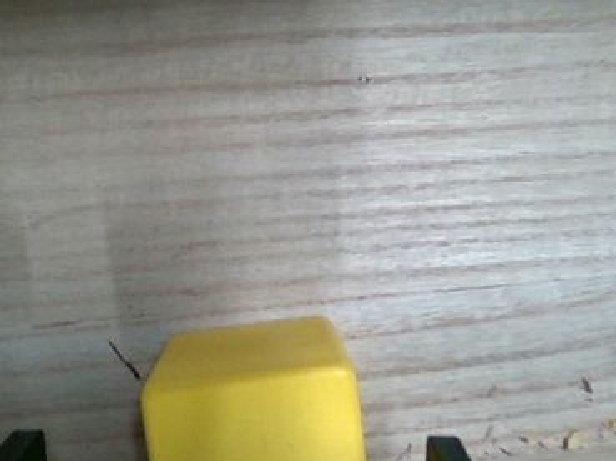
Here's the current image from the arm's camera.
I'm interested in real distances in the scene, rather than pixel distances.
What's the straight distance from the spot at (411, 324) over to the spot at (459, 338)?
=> approx. 0.6 in
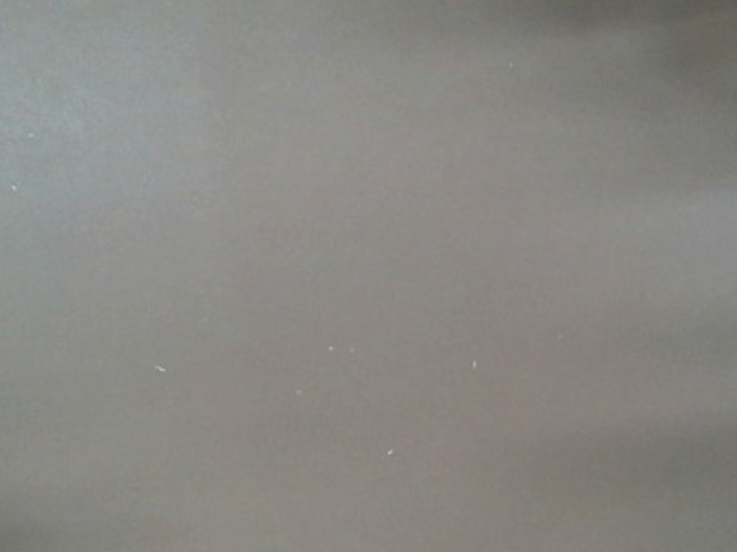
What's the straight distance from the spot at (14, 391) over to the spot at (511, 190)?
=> approx. 13.5 in
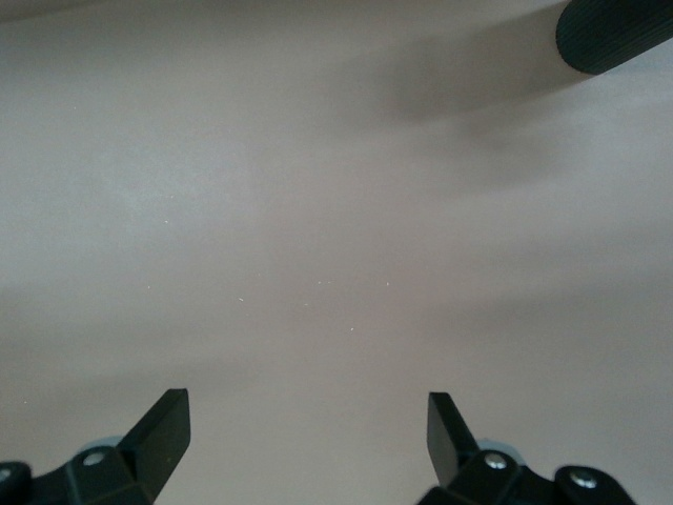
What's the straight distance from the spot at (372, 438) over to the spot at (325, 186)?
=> approx. 14.1 in
